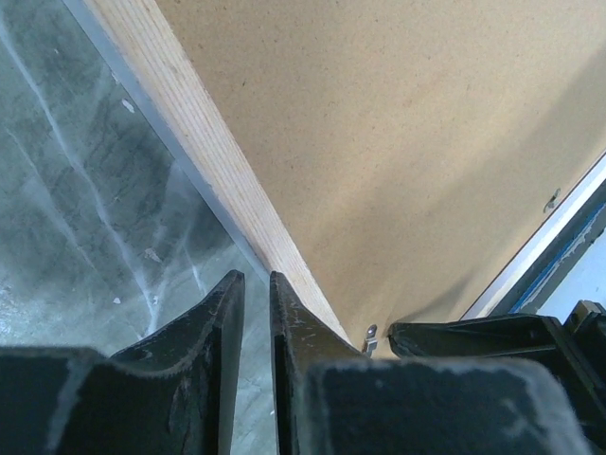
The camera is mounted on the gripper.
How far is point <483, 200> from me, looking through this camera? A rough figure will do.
About 25 centimetres
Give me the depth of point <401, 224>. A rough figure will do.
About 21 centimetres
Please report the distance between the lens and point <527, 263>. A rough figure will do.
About 33 centimetres
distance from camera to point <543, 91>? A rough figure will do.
About 25 centimetres
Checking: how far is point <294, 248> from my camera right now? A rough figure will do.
About 16 centimetres
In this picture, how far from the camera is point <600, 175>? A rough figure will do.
About 36 centimetres
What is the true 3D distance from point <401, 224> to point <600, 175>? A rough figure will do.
About 25 centimetres
